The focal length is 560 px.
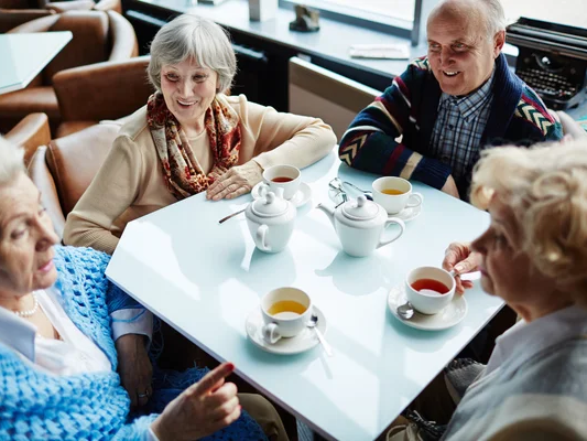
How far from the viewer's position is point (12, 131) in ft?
7.48

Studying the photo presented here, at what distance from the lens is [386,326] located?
4.14 ft

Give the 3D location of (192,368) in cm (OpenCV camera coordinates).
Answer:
(-28, 41, 156)

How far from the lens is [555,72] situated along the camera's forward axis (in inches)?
85.3

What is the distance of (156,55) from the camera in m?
1.76

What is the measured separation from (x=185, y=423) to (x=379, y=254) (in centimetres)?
66

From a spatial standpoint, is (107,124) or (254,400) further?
(107,124)

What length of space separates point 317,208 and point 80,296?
0.70 metres

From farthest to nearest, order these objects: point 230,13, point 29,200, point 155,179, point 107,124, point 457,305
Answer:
point 230,13
point 107,124
point 155,179
point 457,305
point 29,200

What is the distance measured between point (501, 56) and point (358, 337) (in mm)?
1053

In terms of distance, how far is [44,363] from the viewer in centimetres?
114

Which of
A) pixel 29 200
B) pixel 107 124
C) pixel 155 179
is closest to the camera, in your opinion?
pixel 29 200

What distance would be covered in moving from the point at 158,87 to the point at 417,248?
3.27 feet

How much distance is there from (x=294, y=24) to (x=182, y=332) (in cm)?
253

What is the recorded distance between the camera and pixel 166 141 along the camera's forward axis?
1.80 metres

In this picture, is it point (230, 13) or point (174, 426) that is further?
point (230, 13)

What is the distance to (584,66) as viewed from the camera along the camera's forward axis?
6.82ft

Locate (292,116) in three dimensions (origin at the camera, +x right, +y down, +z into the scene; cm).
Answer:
(0, -38, 206)

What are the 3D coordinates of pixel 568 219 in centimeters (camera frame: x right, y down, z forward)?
(39, 0, 81)

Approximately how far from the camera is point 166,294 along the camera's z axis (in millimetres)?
1381

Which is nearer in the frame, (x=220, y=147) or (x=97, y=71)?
(x=220, y=147)

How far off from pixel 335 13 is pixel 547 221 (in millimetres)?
2914

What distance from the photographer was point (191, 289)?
1394 mm
